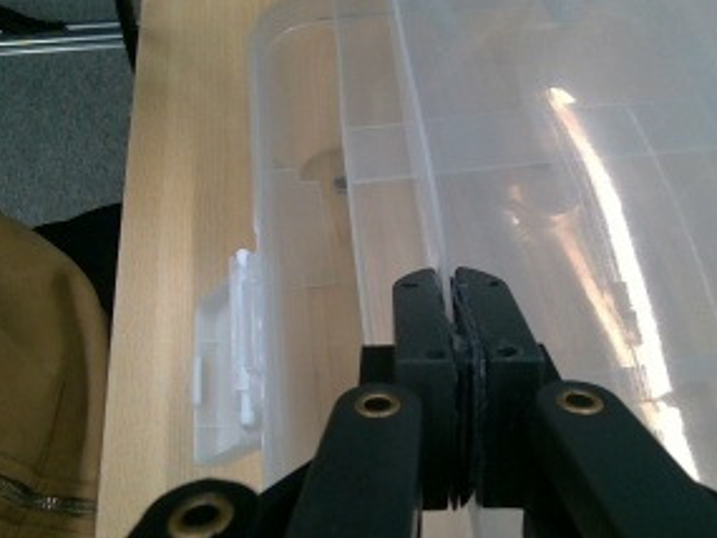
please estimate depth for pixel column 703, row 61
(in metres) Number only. 0.240
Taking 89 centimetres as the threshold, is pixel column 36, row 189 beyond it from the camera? Yes.
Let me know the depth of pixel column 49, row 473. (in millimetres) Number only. 278
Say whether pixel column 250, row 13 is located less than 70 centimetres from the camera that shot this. Yes.
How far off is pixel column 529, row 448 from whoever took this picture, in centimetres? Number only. 7.6
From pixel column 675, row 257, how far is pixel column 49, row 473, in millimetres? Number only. 315
